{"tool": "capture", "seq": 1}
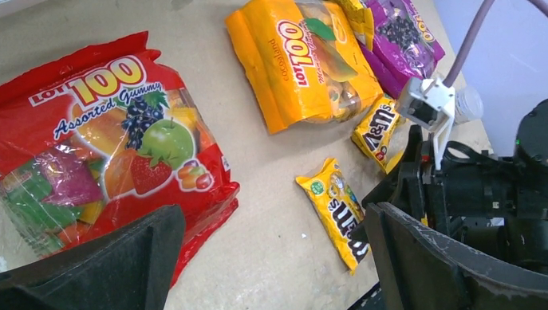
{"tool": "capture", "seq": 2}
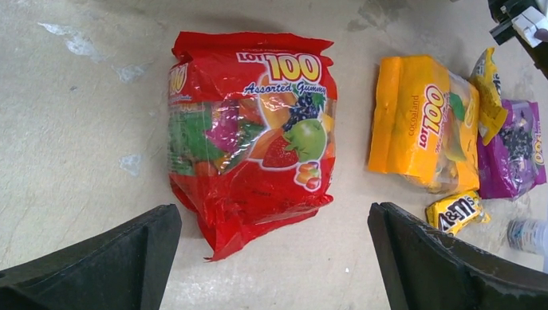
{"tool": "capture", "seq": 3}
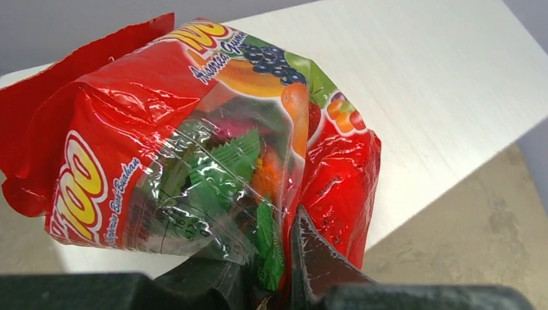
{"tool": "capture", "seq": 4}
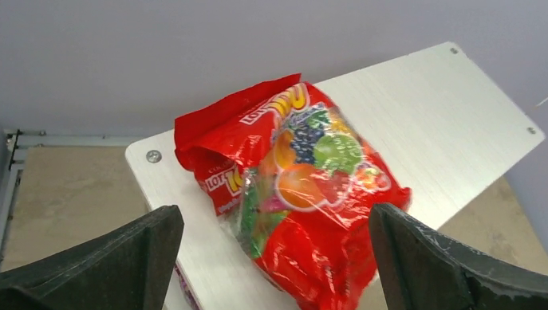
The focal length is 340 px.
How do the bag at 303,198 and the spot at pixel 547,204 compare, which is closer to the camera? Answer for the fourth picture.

bag at 303,198

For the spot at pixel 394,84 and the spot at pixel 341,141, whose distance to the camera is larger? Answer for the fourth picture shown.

spot at pixel 394,84

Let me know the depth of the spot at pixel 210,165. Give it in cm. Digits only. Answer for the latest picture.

24.6

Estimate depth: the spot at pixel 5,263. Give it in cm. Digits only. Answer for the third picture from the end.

23.2

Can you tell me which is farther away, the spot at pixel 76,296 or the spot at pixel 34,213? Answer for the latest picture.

spot at pixel 34,213

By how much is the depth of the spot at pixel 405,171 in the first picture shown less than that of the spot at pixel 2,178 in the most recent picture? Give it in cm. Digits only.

30.2

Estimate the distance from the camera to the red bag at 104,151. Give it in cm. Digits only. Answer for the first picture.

20.7

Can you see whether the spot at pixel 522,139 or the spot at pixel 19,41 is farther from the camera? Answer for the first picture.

spot at pixel 19,41

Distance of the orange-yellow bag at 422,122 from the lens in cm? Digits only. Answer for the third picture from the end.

34.0

